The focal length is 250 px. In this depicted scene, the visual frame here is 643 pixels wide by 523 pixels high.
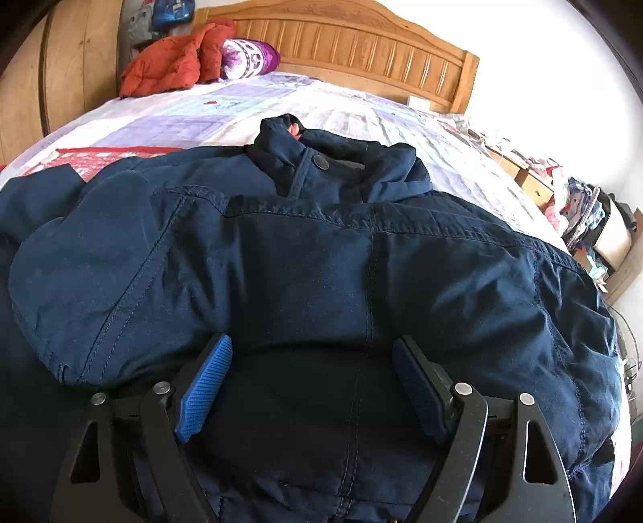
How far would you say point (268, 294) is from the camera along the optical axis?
10.7cm

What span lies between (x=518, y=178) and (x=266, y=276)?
1.91 meters

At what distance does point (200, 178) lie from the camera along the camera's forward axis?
18.0 centimetres

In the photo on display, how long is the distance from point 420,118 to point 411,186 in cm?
113.3

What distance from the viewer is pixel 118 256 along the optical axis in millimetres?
95

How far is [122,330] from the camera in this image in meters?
0.08

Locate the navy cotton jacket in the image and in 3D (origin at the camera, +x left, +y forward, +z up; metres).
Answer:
(321, 261), at (-0.003, 0.115, 0.004)

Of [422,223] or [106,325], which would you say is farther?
[422,223]

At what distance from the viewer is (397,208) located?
13.8cm

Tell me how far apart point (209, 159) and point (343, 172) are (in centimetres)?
13.1

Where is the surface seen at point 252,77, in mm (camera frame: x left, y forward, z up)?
(344, 1036, 1076)

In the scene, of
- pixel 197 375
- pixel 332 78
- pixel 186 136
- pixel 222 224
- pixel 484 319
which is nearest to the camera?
pixel 197 375

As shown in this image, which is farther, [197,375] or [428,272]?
[428,272]

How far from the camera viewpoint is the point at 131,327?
0.08m

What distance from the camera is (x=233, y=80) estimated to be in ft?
3.08

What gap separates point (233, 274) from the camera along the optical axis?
0.11 metres

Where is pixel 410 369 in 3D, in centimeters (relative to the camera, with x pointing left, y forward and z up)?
(-3.7, 8.5, -3.8)

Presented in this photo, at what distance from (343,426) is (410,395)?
0.03 metres
